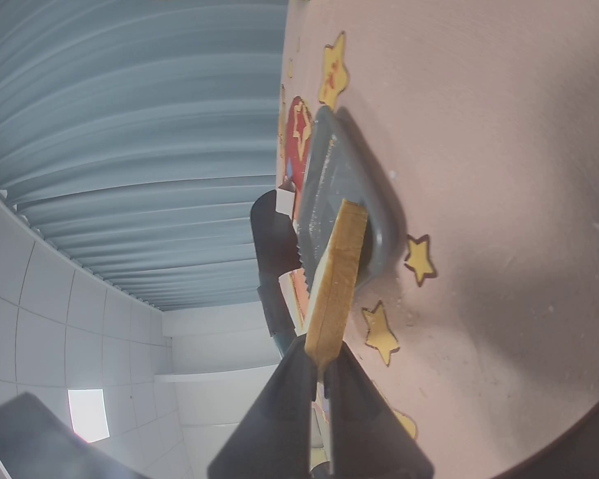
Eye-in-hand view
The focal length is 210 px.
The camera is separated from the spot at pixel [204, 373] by 2.867 m.
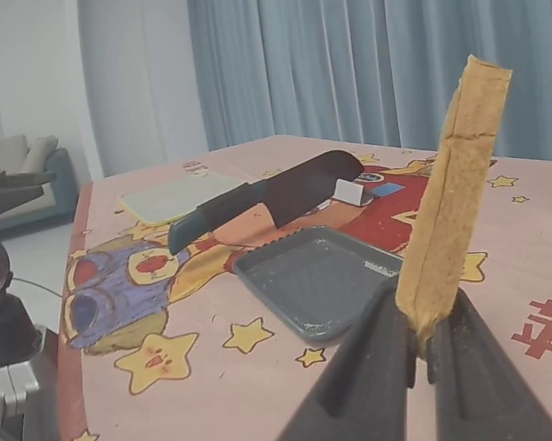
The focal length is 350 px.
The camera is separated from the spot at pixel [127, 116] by 3.783 m.
